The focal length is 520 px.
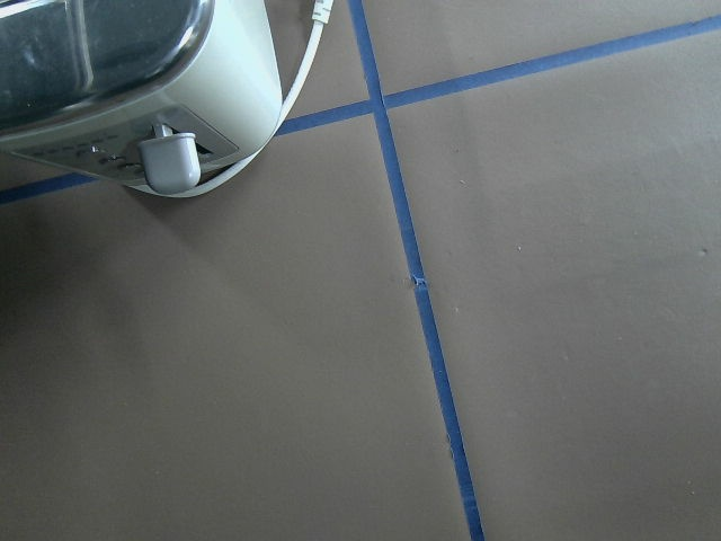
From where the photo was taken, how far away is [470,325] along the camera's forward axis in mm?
386

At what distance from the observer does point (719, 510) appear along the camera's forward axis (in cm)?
38.2

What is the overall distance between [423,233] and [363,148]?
7.7 centimetres

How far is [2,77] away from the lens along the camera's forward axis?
0.206m

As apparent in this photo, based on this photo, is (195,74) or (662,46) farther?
(662,46)

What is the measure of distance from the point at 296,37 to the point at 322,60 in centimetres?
2.5

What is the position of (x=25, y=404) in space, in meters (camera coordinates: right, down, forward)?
(-0.256, 0.099, 0.398)

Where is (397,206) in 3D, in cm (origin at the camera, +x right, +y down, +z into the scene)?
(2.6, -4.9, 38.5)

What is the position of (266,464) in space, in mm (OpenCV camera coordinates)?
(-71, 144, 393)

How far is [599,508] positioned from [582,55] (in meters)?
0.331

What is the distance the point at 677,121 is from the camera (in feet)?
1.235

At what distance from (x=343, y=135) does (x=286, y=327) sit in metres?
0.147

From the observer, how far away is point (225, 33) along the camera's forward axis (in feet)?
0.762

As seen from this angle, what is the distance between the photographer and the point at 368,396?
1.277ft

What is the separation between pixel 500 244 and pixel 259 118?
190 millimetres

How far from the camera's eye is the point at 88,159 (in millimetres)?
270

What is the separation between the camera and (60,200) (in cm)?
39.3

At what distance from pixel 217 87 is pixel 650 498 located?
1.321ft

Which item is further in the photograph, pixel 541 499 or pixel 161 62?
pixel 541 499

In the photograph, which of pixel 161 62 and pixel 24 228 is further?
pixel 24 228

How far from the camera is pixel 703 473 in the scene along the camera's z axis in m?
0.382
